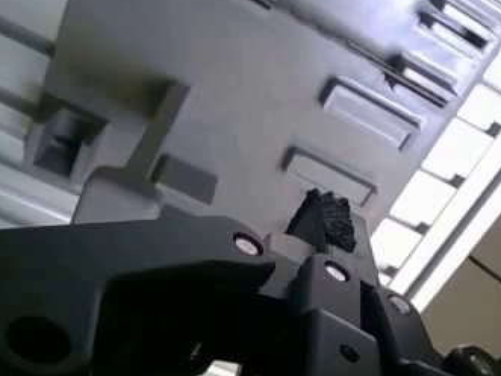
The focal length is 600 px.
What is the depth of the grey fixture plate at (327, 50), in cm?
33.0
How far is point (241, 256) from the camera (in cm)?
10.6
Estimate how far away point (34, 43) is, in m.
0.330
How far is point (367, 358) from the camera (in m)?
0.094
